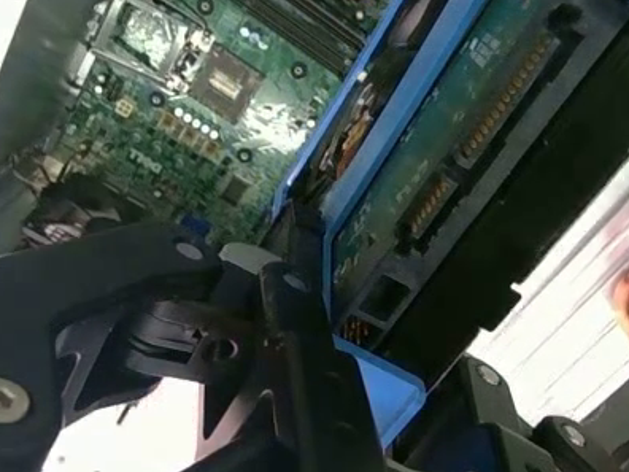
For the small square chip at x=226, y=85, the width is 4 cm.
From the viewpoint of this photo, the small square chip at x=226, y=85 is 45 cm away.
